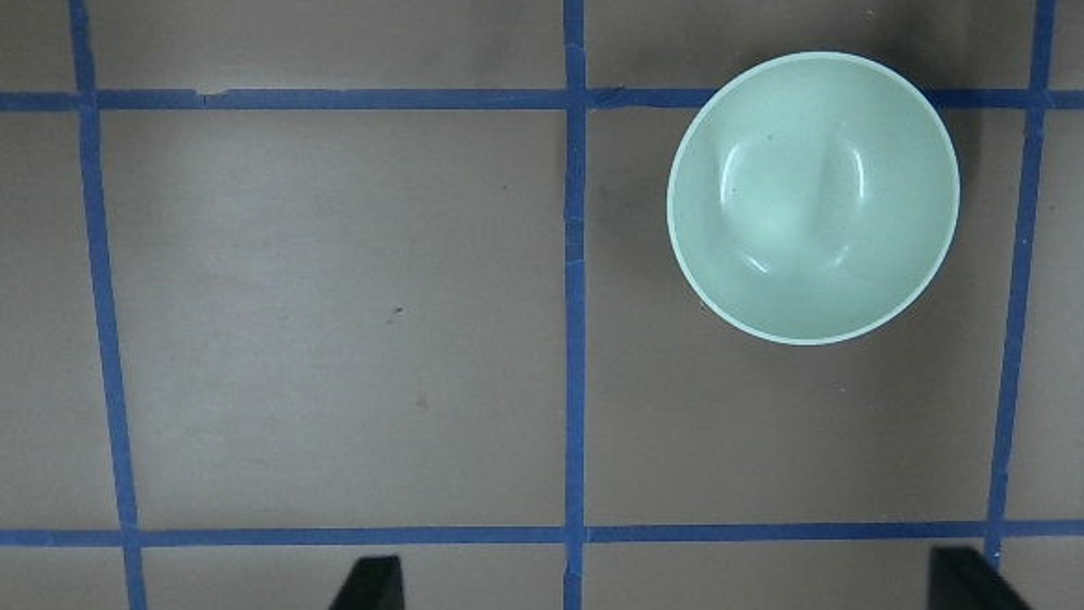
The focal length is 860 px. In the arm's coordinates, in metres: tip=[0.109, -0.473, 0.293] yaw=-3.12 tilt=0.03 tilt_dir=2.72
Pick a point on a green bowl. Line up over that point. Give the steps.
Green bowl: at (814, 197)
Going straight down, the gripper lands at: (607, 300)
Error right in the picture ≈ 0.107 m
Error up in the picture ≈ 0.053 m
Picture right, in the arm's axes = (cos(yaw), sin(yaw)) = (cos(-3.12), sin(-3.12)) = (-1.000, -0.022)
Picture up, in the arm's axes = (-sin(yaw), cos(yaw)) = (0.022, -1.000)
Move = error right × picture right + error up × picture up = 0.107 × (-1.000, -0.022) + 0.053 × (0.022, -1.000) = (-0.106, -0.055) m
Target = tip + move = (0.109, -0.473) + (-0.106, -0.055) = (0.003, -0.528) m
Distance to move = √((-0.106)² + (-0.055)²) = 0.119 m
Lined up before the move (within 0.02 m)? 0.119 ≥ 0.02, so no
